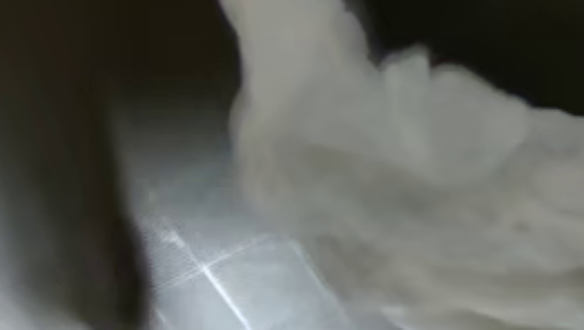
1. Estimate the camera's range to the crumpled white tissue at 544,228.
87 mm or so.
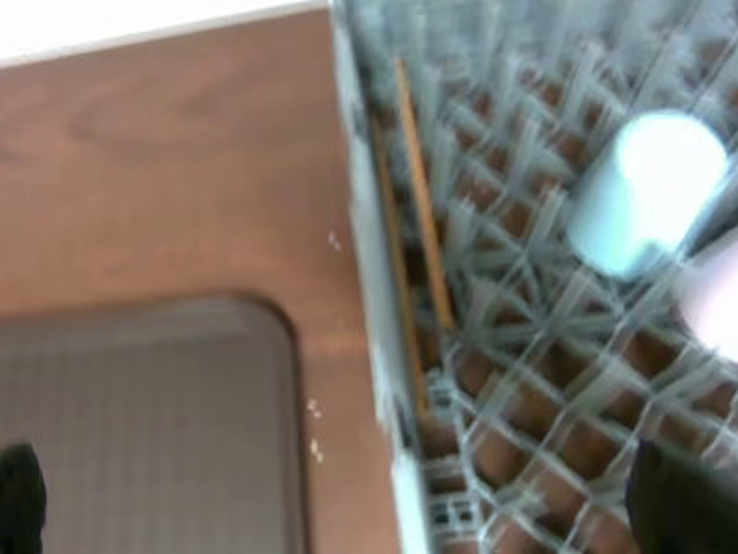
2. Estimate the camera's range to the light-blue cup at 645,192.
336 mm or so.
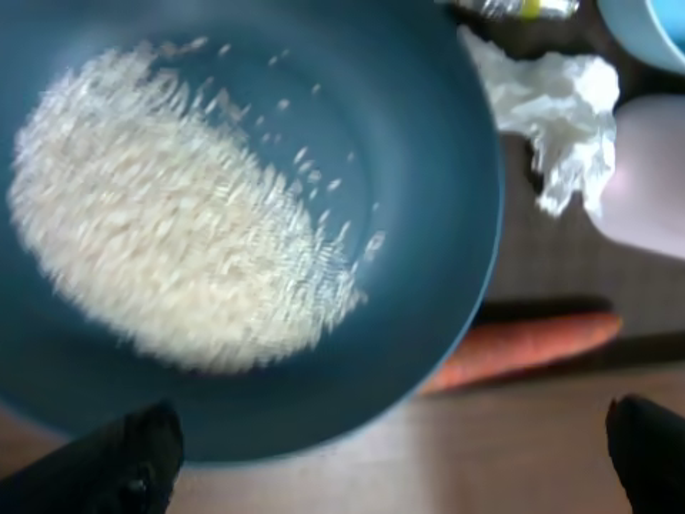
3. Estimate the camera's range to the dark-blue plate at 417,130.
188 mm or so.
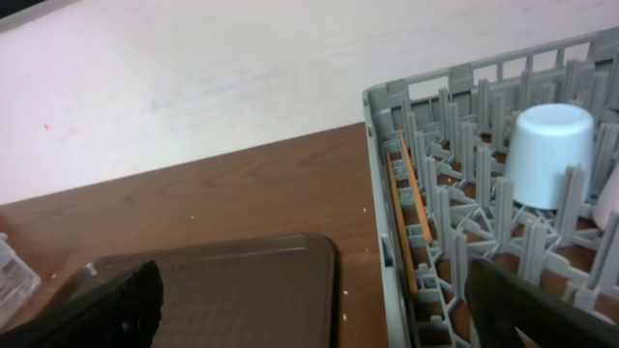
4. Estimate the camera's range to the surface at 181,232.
500 mm or so.
